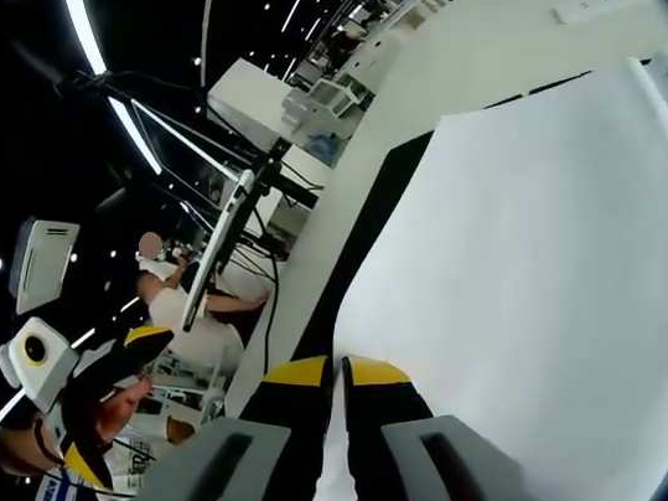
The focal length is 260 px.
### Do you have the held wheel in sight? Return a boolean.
False

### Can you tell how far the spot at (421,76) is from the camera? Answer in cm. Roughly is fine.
About 34 cm.

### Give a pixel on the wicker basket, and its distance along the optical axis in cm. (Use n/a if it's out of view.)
n/a

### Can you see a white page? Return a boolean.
True

